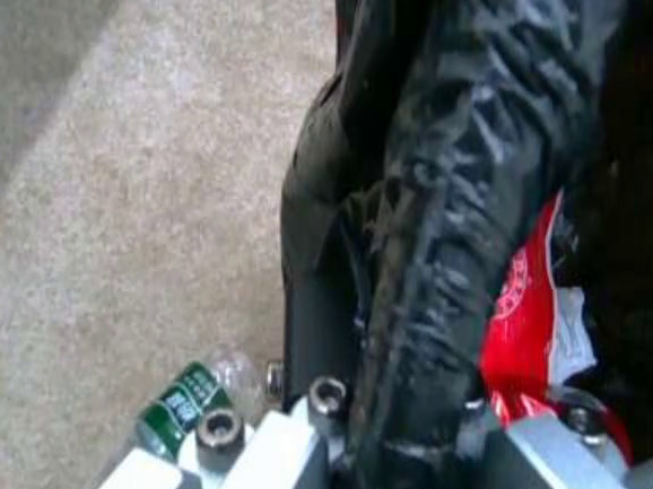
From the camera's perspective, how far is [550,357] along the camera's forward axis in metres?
0.304

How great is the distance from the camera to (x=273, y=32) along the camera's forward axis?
73.9cm

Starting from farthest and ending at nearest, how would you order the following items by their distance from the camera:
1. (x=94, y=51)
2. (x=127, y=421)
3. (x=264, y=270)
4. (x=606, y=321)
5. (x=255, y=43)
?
(x=255, y=43) > (x=94, y=51) > (x=264, y=270) > (x=127, y=421) > (x=606, y=321)

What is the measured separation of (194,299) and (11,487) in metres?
0.185

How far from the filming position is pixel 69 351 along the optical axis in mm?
446

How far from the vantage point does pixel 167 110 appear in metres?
0.610

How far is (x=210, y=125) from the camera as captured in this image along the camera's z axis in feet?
2.029

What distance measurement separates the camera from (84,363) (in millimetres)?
445

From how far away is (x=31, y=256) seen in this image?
0.475 meters

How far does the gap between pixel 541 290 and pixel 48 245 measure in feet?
1.345

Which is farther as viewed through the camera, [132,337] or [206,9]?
[206,9]

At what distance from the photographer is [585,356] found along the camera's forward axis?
309 mm

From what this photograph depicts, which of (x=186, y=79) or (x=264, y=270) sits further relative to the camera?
(x=186, y=79)

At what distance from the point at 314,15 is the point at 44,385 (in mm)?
529

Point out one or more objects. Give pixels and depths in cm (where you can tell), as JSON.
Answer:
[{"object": "small green-labelled bottle", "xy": [185, 410]}, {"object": "red wrapper", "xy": [528, 319], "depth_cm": 29.5}]

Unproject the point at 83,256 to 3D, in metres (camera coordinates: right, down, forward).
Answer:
(-0.220, 0.008, 0.491)

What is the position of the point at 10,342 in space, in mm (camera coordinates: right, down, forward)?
(-255, 59, 434)

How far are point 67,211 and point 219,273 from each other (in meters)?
0.148
